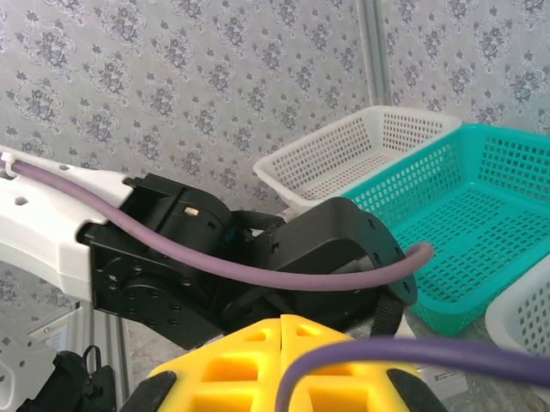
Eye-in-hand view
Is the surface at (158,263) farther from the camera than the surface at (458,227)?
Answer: Nope
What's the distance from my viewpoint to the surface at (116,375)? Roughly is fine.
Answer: 20 inches
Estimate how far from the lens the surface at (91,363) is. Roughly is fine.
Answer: 21 inches
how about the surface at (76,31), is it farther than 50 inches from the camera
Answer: Nope
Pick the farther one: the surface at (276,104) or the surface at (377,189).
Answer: The surface at (276,104)
